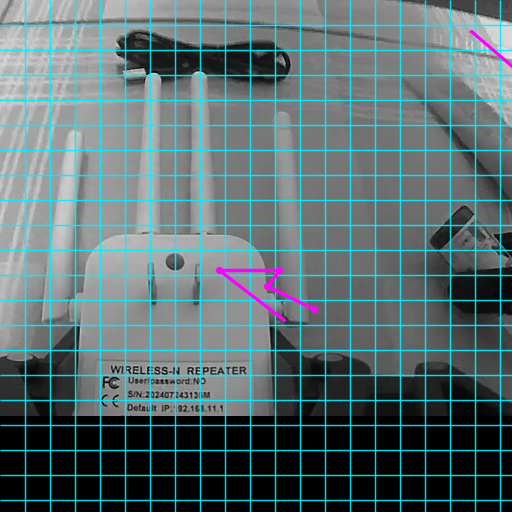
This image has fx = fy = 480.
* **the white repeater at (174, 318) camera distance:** 5 inches.
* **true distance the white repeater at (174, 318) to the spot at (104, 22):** 9 inches.
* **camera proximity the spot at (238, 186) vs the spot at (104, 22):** The spot at (238, 186).
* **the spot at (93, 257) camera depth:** 5 inches.
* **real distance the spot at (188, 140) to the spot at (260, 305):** 5 inches.
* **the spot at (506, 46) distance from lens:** 13 inches.
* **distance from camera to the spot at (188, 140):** 9 inches.
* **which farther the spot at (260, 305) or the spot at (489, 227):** The spot at (489, 227).
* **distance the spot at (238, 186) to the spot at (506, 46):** 11 inches.
